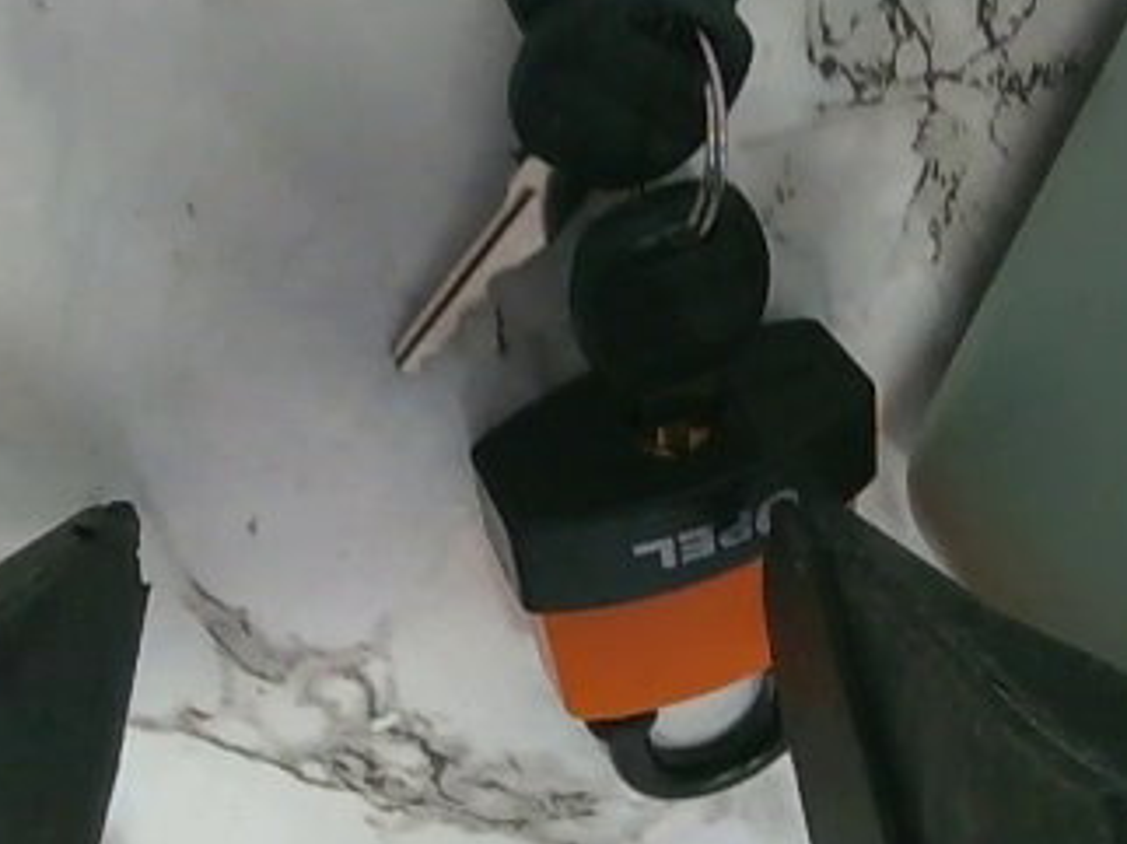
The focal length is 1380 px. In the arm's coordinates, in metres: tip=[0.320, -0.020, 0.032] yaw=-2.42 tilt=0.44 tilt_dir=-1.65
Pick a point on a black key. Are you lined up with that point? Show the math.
Black key: at (663, 299)
Spot straight below the gripper: (414, 432)
Gap right in the image ≈ 0.024 m
Gap up in the image ≈ 0.021 m
Image right, in the arm's axes = (cos(yaw), sin(yaw)) = (cos(-2.42), sin(-2.42)) = (-0.751, -0.661)
Image up, in the arm's axes = (-sin(yaw), cos(yaw)) = (0.661, -0.751)
Move = gap right * image right + gap up * image up = 0.024 * (-0.751, -0.661) + 0.021 * (0.661, -0.751) = (-0.004, -0.032) m
New position = tip + move = (0.320, -0.020) + (-0.004, -0.032) = (0.316, -0.052) m
Length of the move = sqrt((-0.004)^2 + (-0.032)^2) = 0.032 m
Lined up (within 0.02 m)? 0.032 >= 0.02, so no
